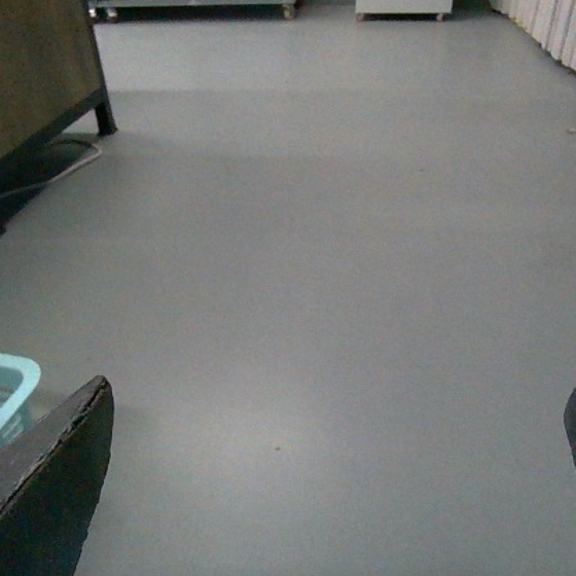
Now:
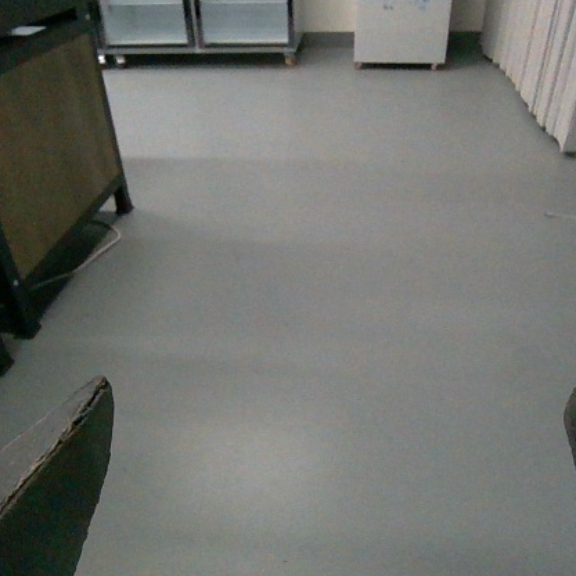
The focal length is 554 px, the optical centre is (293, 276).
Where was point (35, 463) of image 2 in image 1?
on the gripper
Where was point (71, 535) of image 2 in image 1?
on the gripper
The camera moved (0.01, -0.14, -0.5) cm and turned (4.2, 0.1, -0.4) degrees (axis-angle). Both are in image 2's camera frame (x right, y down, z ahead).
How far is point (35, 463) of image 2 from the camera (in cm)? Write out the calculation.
Match in image 1: it moves with the camera, so can't triangulate
Estimated depth: about 7.4 cm
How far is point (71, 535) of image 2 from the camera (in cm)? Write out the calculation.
Match in image 1: it moves with the camera, so can't triangulate
Estimated depth: about 8.3 cm
